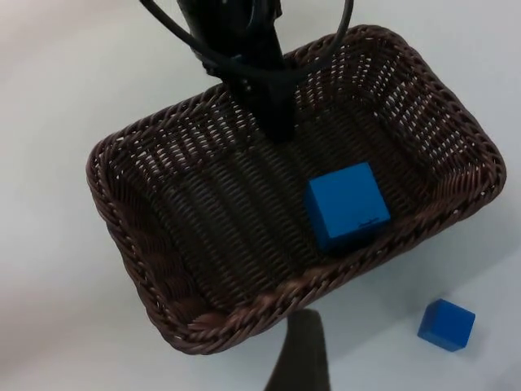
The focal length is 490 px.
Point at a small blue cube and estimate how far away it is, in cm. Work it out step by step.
Location: (344, 203)
Edges: (310, 219), (381, 195)
Span in the image = sqrt((381 - 310)**2 + (219 - 195)**2) = 75 px
Physical span ~ 6.0 cm
Distance = focal length * physical span / span in the image = 490 * 6.0 / 75 = 39.2 cm
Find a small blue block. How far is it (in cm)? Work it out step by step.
Location: (448, 323)
Edges: (437, 345), (455, 305)
Span in the image = sqrt((455 - 437)**2 + (345 - 305)**2) = 44 px
Physical span ~ 3.6 cm
Distance = focal length * physical span / span in the image = 490 * 3.6 / 44 = 40.1 cm
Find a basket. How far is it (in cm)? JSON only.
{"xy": [198, 197], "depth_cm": 43.8}
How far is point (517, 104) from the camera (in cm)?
49.4
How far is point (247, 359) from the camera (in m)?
0.40
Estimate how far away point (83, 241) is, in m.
0.43
